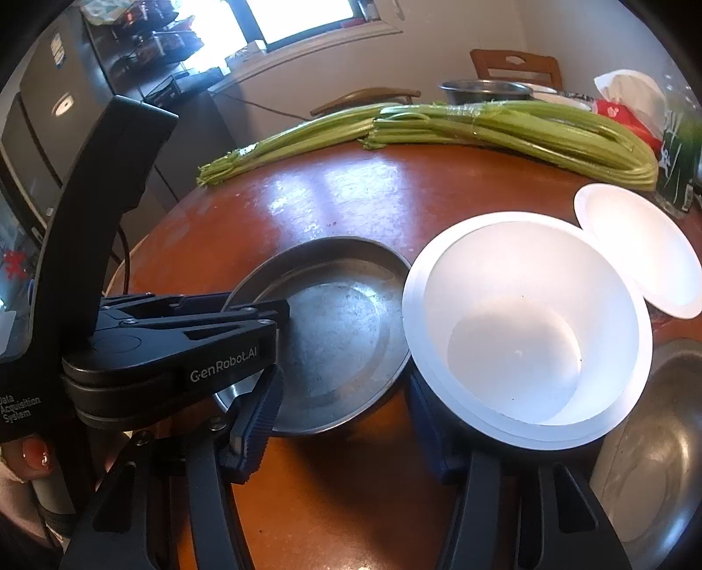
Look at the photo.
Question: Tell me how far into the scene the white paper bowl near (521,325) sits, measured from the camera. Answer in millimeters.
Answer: roughly 119 millimeters

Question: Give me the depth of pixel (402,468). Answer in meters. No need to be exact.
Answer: roughly 0.11 meters

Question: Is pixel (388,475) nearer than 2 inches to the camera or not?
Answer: no

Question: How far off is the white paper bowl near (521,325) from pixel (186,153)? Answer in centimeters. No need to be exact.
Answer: roughly 113 centimeters

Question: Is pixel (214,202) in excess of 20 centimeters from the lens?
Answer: yes

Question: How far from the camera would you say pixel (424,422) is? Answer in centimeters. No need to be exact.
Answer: roughly 8 centimeters

